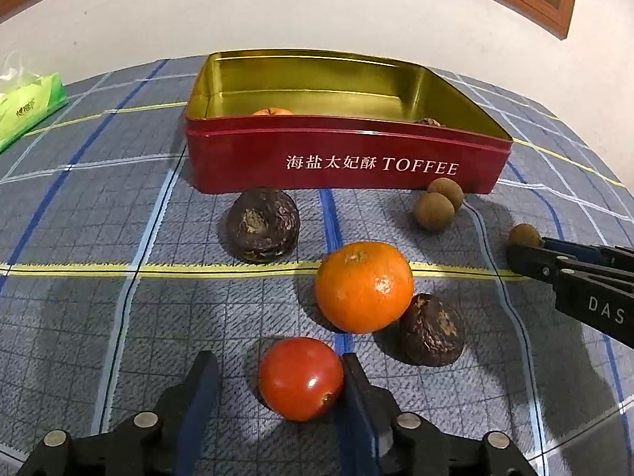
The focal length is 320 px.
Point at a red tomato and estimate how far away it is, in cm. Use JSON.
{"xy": [300, 378], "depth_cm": 10.1}
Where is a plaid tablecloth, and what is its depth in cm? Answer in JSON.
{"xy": [18, 341], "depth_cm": 12.9}
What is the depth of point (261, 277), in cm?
15.6
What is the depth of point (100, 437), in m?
0.070
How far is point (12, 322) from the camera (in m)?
0.135
